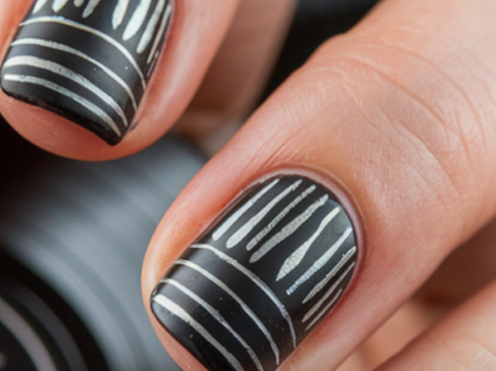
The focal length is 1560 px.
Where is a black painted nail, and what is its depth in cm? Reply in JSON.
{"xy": [260, 280], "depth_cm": 9.6}
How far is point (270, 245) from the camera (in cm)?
9.6
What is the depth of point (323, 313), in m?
0.100
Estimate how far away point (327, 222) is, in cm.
10.0
